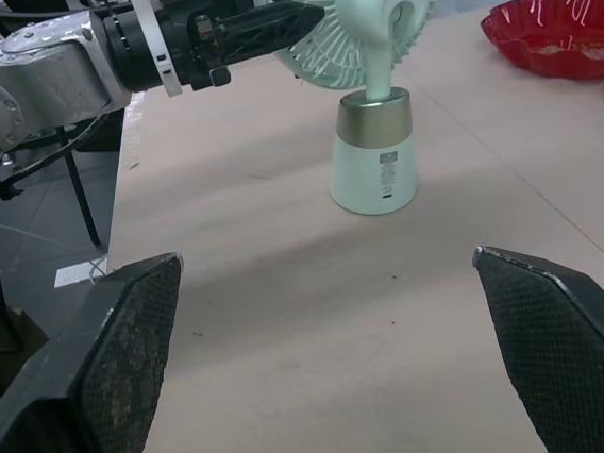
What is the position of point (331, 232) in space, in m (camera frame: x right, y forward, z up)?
(0.025, 0.359, -0.005)

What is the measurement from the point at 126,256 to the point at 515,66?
518 mm

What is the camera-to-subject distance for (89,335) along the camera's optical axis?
0.062m

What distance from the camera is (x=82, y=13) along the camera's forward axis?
24.0cm

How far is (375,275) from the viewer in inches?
12.59

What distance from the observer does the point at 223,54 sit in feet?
0.815

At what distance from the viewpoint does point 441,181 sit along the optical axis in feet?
1.276

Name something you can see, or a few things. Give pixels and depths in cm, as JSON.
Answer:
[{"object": "fan", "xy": [374, 148], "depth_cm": 33.0}]

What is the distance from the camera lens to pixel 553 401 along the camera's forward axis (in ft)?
0.238

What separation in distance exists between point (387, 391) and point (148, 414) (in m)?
0.208

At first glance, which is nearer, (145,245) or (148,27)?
(148,27)

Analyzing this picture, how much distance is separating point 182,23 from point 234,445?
0.247 metres

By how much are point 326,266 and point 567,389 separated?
0.867 ft

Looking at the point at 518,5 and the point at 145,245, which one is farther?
the point at 518,5

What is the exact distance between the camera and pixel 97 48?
23.3 cm

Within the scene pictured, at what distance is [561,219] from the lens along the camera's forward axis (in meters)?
0.338

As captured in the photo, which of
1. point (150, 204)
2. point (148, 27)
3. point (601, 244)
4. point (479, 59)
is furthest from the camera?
point (479, 59)

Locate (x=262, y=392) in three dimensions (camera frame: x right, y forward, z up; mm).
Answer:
(-25, 264, -105)
